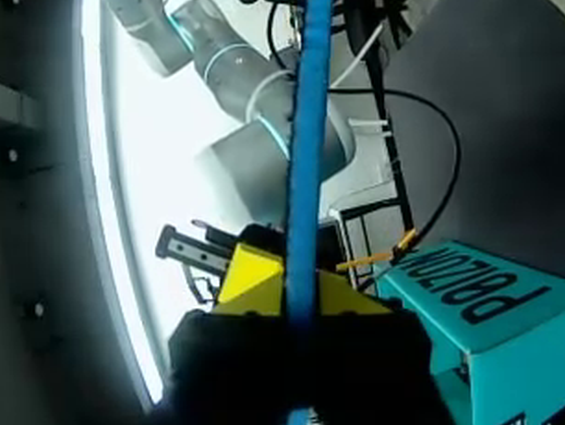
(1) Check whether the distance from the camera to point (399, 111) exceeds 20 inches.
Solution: Yep
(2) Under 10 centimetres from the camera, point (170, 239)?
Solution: Nope
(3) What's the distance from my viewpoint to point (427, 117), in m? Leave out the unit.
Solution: 0.680
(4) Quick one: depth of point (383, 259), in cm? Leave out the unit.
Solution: 259.5
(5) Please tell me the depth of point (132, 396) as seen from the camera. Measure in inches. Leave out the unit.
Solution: 127.4
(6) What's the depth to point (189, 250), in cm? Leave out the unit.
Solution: 22.6
